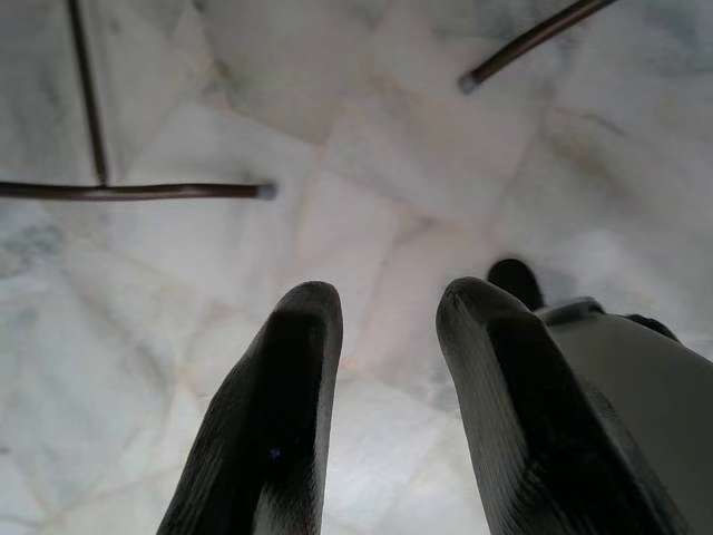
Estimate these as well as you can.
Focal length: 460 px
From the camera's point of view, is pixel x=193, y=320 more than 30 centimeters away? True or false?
true
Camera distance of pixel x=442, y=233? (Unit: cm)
roughly 64.3 centimeters
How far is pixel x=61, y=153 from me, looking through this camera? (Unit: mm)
roughly 842 millimeters
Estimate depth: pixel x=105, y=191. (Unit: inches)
roughly 25.5 inches
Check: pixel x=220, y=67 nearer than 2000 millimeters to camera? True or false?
true
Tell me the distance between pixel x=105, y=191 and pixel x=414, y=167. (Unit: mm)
roughly 447 millimeters
